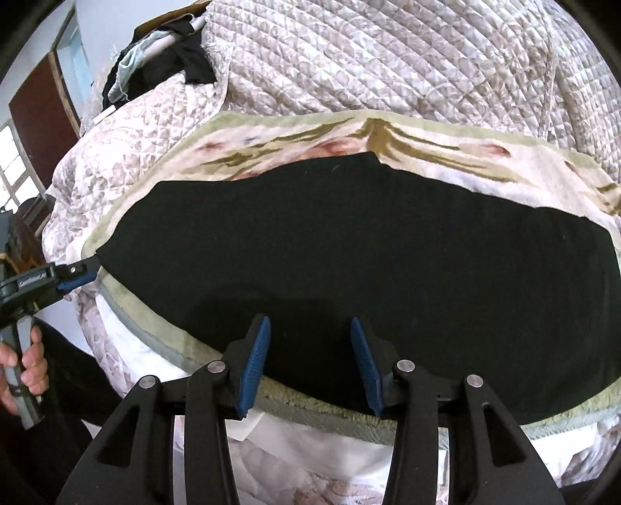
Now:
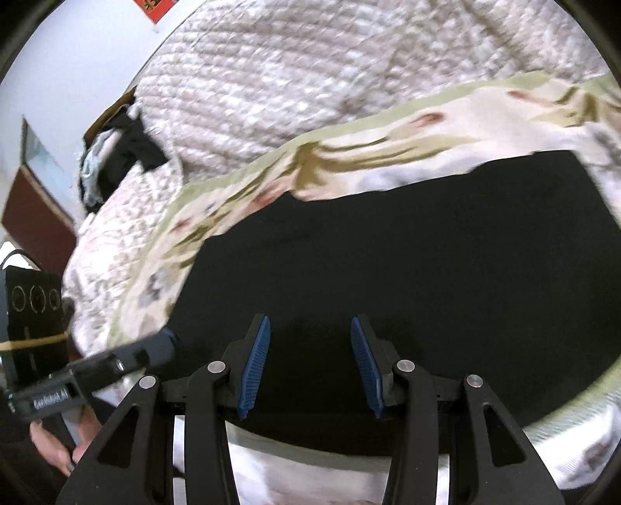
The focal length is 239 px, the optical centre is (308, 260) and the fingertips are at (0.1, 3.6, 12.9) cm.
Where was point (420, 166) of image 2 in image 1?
[492, 185]
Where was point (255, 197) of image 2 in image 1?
[320, 145]
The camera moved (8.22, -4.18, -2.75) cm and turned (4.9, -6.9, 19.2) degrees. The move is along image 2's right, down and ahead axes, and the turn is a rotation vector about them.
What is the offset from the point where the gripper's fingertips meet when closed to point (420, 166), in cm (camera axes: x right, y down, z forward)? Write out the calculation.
Same point in image 1: (492, 185)
Lens distortion: too large to triangulate
Estimated depth ≈ 21.8 cm
Right of the camera ≈ 11.8 cm
Down from the camera ≈ -9.9 cm
From the fingertips = (right, down, depth) − fingertips = (11.8, -9.9, 21.8) − (0.1, 3.6, 12.9) = (11.7, -13.5, 8.9) cm
Between the fingers? no
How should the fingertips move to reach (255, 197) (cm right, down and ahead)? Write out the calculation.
Same point in image 1: (320, 145)
Lens distortion: small
Without the rotation = (320, 145) rotated by (-4.9, 6.9, -19.2) degrees = (313, 166)
Disparity in x = 313 − 255 = 58 px
Pixels from centre = 313 − 308 = 5 px
Depth = (focal length × move right − pixels from centre × move ahead) ÷ disparity = (239 × 8.22 − 5 × (-2.75)) ÷ 58 = (1964.58 − (-13.75)) ÷ 58 = 1978.33 ÷ 58 = 34.1 cm
Right of the camera ≈ -7.8 cm
Down from the camera ≈ -9.2 cm
From the fingertips = (right, down, depth) − fingertips = (-7.8, -9.2, 34.1) − (0.1, 3.6, 12.9) = (-7.9, -12.8, 21.2) cm
Between the fingers? no
